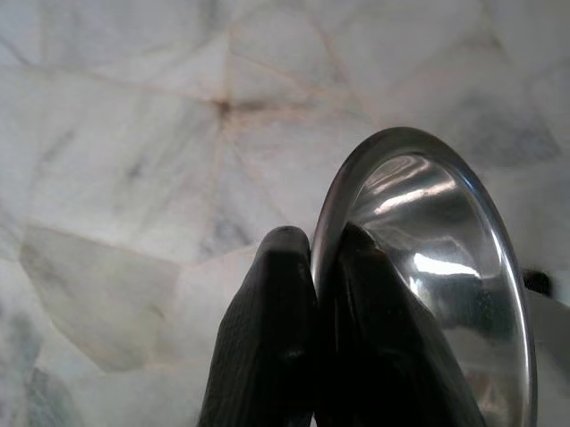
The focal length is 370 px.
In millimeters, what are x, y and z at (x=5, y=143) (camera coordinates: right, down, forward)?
(-625, -157, 806)

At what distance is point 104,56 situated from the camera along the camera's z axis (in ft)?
2.59

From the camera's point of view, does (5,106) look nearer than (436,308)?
No

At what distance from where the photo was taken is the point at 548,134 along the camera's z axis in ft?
2.17

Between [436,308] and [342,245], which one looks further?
[436,308]

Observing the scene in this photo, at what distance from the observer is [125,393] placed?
2.453ft

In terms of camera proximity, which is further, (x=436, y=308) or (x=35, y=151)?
(x=35, y=151)

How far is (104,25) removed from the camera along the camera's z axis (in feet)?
2.61

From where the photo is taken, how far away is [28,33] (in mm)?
814

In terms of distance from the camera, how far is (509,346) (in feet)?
0.47

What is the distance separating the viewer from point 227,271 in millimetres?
703

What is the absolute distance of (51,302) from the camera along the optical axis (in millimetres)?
757

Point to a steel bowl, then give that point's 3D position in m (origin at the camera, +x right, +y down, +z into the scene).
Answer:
[438, 268], at (0.065, 0.023, 0.153)

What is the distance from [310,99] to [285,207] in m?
0.21

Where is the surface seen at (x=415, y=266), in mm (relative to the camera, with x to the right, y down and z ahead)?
(54, 22, 150)

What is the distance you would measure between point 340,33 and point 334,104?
0.14 metres

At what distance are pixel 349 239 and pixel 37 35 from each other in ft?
3.33

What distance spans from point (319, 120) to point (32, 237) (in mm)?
650
